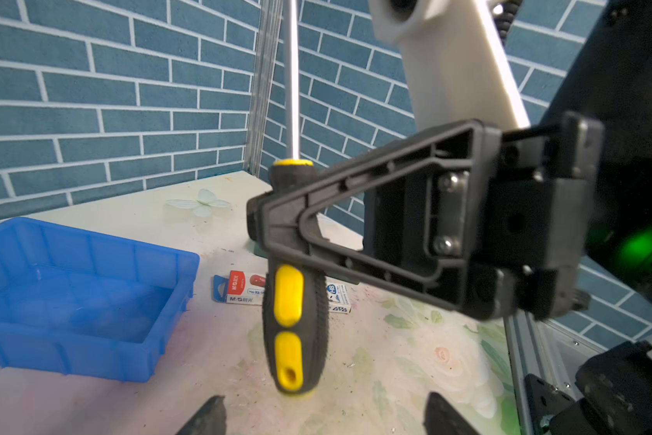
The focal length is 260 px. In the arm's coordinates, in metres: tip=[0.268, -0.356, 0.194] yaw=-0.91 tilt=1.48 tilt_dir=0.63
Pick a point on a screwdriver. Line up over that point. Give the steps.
Screwdriver: at (295, 369)
Going straight down, the gripper lands at: (326, 391)
Gap right in the image ≈ -0.014 m
Gap up in the image ≈ 0.002 m
Image right, in the arm's axes = (cos(yaw), sin(yaw)) = (cos(-0.91), sin(-0.91)) = (0.614, -0.790)
Image up, in the arm's axes = (-sin(yaw), cos(yaw)) = (0.790, 0.614)
Move = gap right * image right + gap up * image up = -0.014 * (0.614, -0.790) + 0.002 * (0.790, 0.614) = (-0.007, 0.012) m
New position = tip + move = (0.268, -0.356) + (-0.007, 0.012) = (0.261, -0.344) m
Length of the move = sqrt((-0.007)^2 + 0.012^2) = 0.014 m
Lined up to begin with (within 0.02 m)? 0.014 < 0.02, so yes
